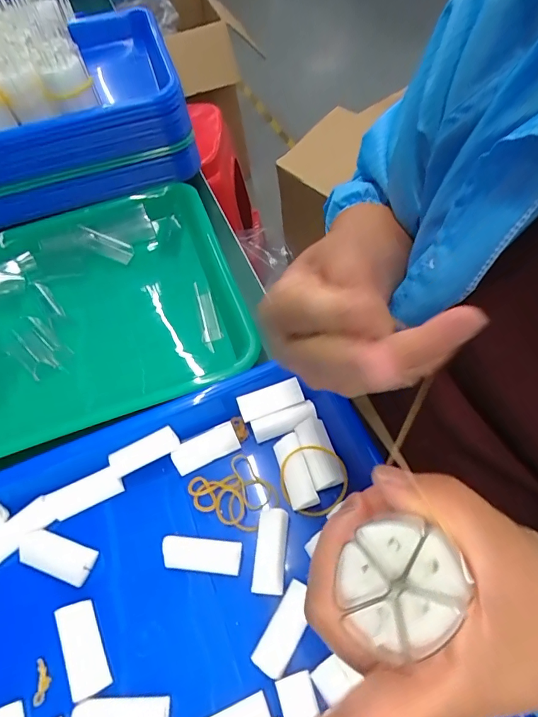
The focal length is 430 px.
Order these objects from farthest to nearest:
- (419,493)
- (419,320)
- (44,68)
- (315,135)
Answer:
(315,135) > (44,68) > (419,320) > (419,493)

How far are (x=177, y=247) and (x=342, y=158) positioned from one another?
0.664m

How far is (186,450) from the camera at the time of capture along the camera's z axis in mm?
298

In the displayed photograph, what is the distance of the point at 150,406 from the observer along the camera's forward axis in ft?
0.984

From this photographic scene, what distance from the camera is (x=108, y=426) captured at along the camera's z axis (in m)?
0.291

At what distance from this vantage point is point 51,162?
0.389 m

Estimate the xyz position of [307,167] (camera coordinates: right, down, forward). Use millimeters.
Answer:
(80, -403, 903)

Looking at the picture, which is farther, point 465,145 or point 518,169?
point 465,145

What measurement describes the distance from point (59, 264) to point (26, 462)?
212 mm

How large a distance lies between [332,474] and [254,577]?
7.7 cm

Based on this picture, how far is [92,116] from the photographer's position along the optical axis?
1.205 ft

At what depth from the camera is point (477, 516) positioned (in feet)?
0.483

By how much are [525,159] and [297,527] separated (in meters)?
0.232

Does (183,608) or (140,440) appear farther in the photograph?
(140,440)

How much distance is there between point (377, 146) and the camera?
34.4 centimetres

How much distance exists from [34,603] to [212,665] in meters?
0.114

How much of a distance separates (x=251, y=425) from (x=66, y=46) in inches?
14.34

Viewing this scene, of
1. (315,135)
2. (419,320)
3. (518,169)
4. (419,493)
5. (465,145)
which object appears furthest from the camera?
(315,135)

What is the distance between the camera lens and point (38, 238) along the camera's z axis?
424 mm

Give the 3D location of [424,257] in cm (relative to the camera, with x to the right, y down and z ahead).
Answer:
(10.0, -6.5, 27.4)

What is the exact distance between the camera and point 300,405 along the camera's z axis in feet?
0.972

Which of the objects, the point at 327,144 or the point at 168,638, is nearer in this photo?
the point at 168,638

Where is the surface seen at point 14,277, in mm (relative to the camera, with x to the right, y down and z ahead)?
(-243, -77, 409)
